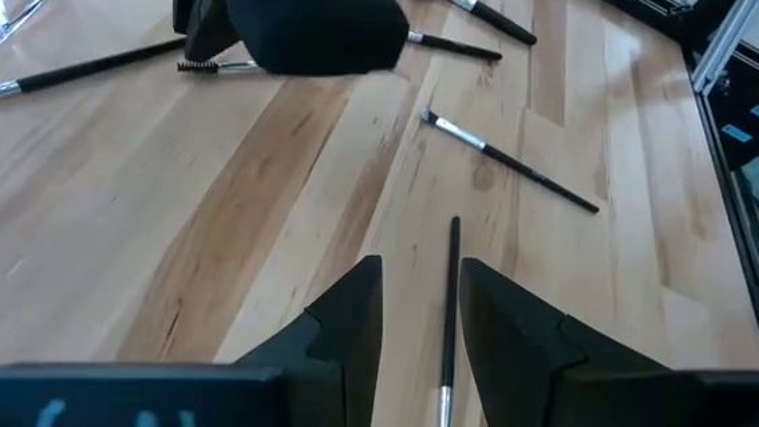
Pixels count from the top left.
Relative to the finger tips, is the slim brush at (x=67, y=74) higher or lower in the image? higher
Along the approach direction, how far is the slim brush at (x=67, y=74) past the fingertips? 14.6 cm
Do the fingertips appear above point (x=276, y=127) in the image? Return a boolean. false
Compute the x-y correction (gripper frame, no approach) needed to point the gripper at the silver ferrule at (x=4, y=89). 20.5 cm to the left / 3.7 cm up
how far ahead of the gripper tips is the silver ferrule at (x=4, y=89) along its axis 12.6 cm
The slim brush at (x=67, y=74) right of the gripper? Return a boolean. false
